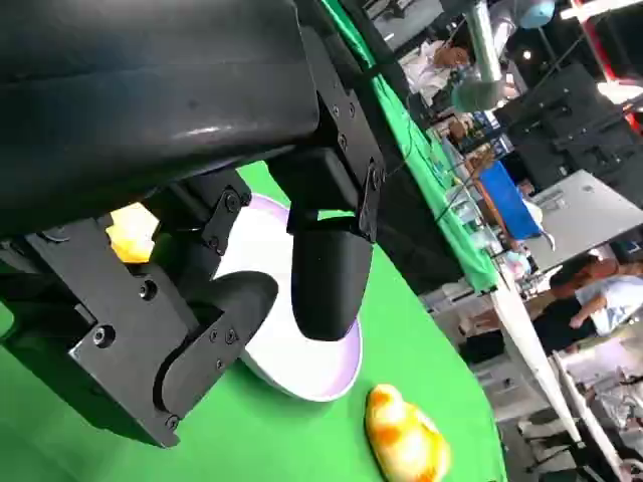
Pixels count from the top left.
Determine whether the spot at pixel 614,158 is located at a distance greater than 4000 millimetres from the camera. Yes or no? No.
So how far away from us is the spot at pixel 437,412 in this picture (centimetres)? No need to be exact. 53 centimetres.
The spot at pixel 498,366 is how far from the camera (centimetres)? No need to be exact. 129 centimetres.
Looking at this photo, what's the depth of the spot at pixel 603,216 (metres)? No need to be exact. 1.34 metres.
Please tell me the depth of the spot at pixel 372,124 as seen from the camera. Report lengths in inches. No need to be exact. 38 inches.
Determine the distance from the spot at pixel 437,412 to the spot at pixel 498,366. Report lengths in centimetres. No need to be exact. 88 centimetres.
